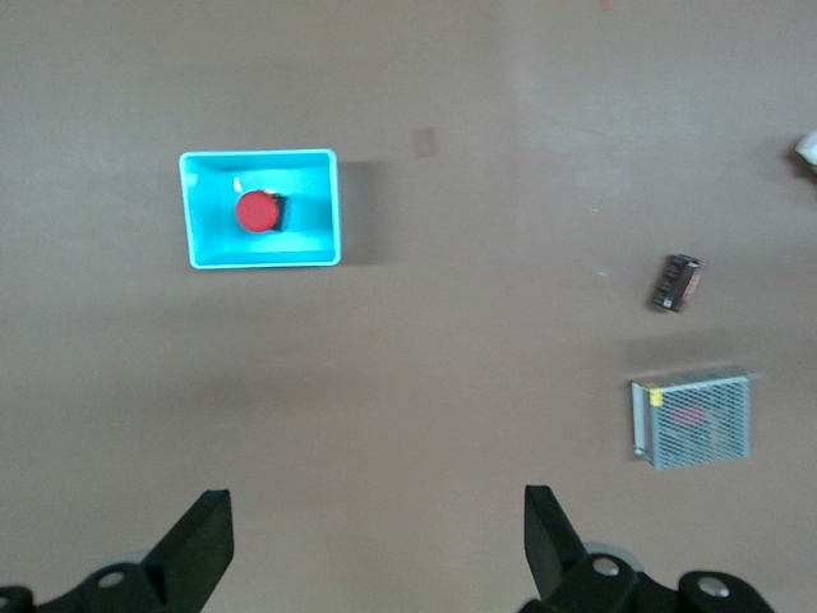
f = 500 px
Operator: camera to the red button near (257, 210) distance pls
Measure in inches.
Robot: 18in.
